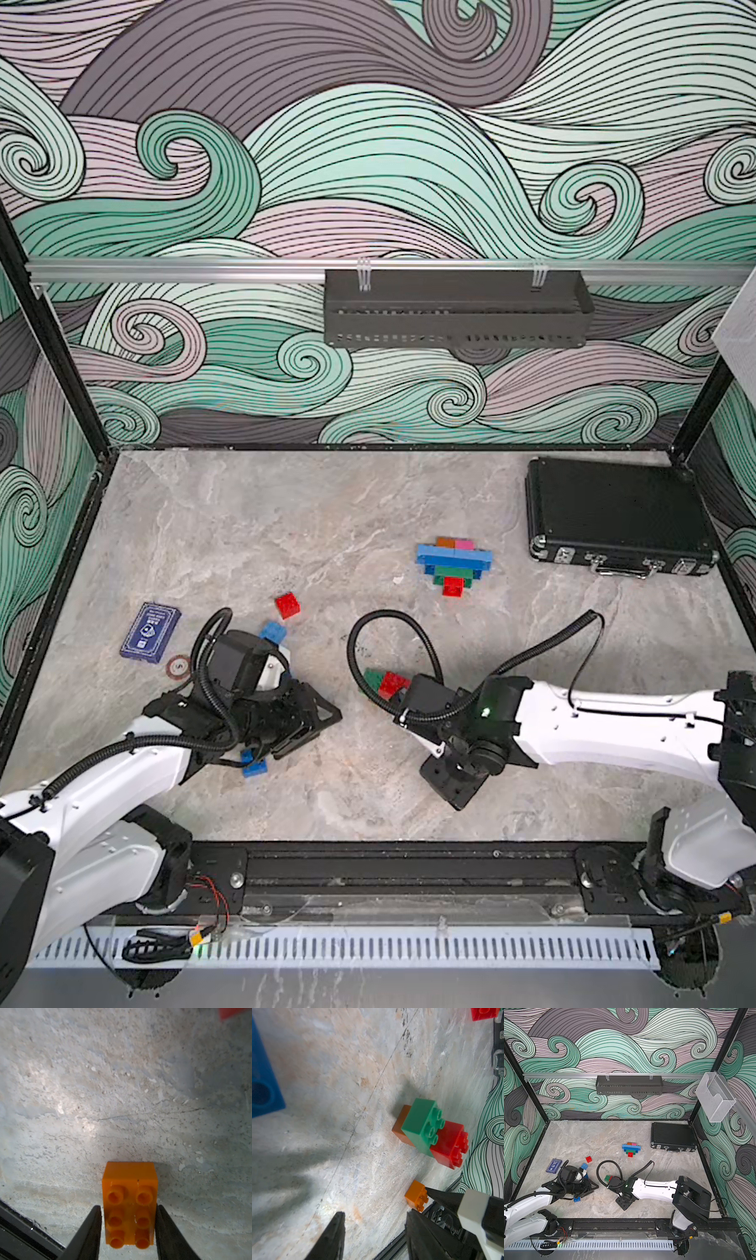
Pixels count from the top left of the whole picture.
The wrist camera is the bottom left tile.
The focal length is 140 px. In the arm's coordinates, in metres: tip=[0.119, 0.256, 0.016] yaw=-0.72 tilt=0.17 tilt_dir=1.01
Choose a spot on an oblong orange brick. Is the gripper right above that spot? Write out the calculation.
Oblong orange brick: at (129, 1182)
Going straight down, the gripper lands at: (124, 1213)
Offset right in the picture ≈ 0.003 m
Offset up in the picture ≈ 0.029 m
Picture right, in the arm's axes = (cos(yaw), sin(yaw)) = (cos(-0.72), sin(-0.72)) = (0.752, -0.659)
Picture up, in the arm's axes = (-sin(yaw), cos(yaw)) = (0.659, 0.752)
Move = offset right × picture right + offset up × picture up = 0.003 × (0.752, -0.659) + 0.029 × (0.659, 0.752) = (0.021, 0.020) m
Goal = tip + move = (0.119, 0.256) + (0.021, 0.020) = (0.140, 0.276) m
Length of the move = √(0.021² + 0.020²) = 0.029 m
Lined up (within 0.02 m)? 0.029 ≥ 0.02, so no
